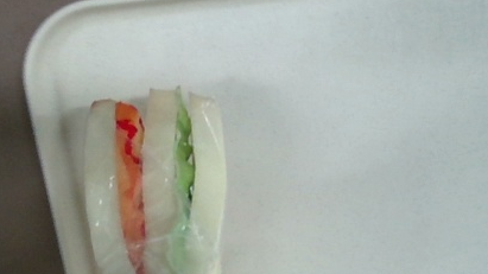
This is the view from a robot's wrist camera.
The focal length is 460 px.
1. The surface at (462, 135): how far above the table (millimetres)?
It's 0 mm up.
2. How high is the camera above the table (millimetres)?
The camera is at 227 mm.
